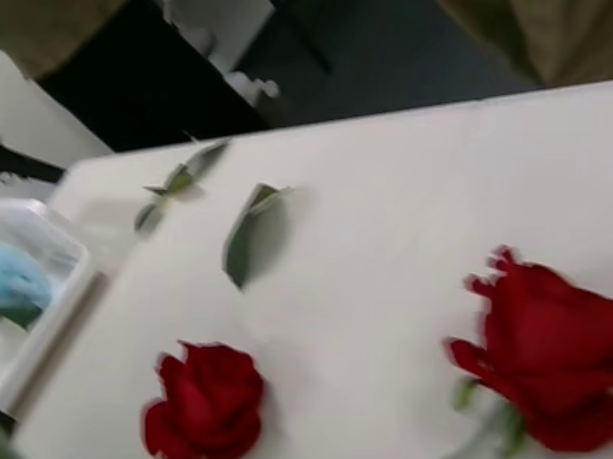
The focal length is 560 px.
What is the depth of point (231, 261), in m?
0.530
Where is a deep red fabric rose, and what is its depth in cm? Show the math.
Pixel: (213, 403)
Opposite edges: (201, 457), (205, 346)
Span in pixels = sqrt((205 - 201)^2 + (457 - 346)^2) = 111 px
Physical span ≈ 7.7 cm
Depth = focal length * physical span / span in pixels = 560 * 7.7 / 111 = 38.8 cm
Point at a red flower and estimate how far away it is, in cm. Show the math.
Pixel: (555, 353)
Opposite edges: (515, 407), (577, 288)
Span in pixels = sqrt((577 - 515)^2 + (407 - 288)^2) = 134 px
Physical span ≈ 6.0 cm
Depth = focal length * physical span / span in pixels = 560 * 6.0 / 134 = 25.1 cm
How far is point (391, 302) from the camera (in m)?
0.382
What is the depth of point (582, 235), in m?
0.316
